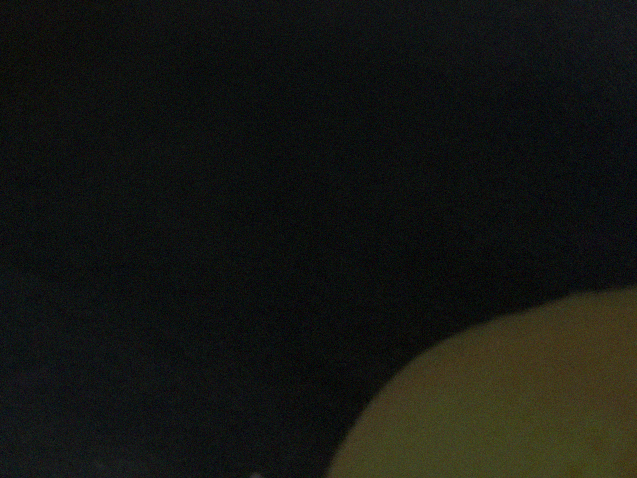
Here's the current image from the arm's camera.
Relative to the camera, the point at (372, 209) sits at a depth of 3 inches.
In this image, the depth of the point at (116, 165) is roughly 4 inches.
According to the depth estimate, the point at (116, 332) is 4 inches from the camera.
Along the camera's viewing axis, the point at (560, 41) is 3 inches out.
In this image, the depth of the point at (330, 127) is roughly 3 inches.
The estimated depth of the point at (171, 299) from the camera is 4 inches.
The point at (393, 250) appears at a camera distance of 3 inches.
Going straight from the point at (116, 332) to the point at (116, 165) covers 1 inch.
